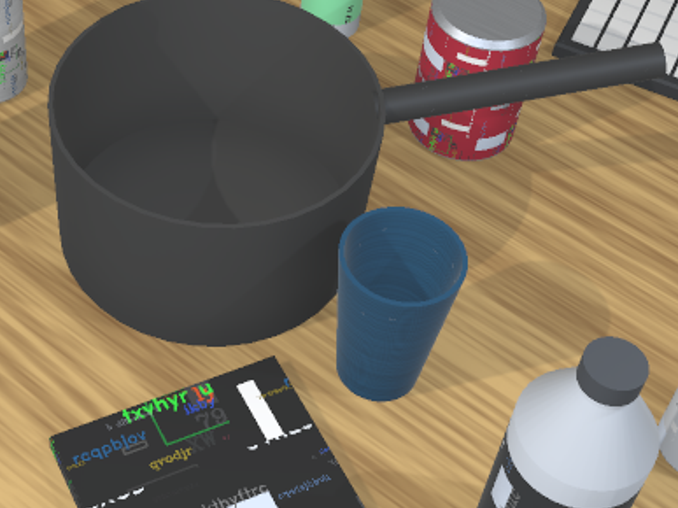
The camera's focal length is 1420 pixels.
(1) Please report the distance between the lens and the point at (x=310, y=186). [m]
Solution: around 0.951 m
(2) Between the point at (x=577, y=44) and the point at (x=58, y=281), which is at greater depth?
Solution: the point at (x=577, y=44)
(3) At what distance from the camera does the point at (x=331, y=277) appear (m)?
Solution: around 0.872 m
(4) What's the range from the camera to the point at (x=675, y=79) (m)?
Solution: around 1.042 m
